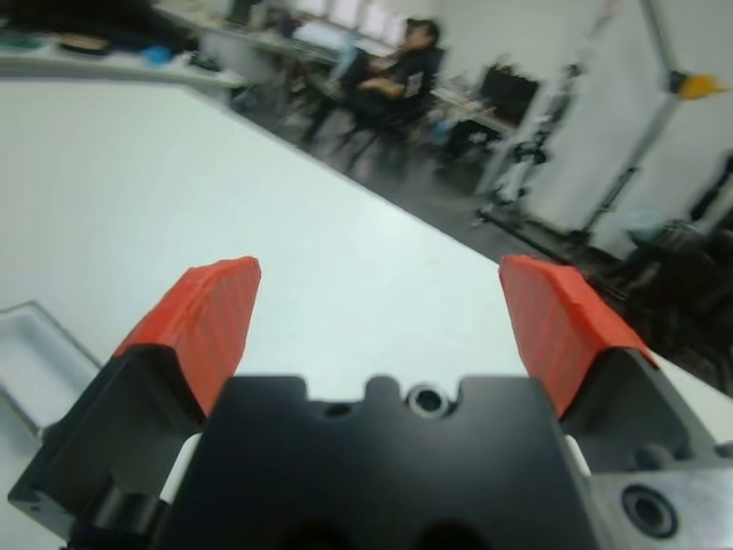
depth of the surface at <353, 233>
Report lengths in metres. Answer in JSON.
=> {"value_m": 0.513}
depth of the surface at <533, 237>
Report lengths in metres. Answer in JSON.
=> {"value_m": 2.583}
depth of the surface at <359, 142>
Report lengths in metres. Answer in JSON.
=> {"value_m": 2.603}
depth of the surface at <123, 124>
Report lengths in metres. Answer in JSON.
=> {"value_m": 0.548}
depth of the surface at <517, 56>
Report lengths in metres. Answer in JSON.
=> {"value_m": 2.717}
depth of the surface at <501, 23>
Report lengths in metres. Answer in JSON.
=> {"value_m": 2.713}
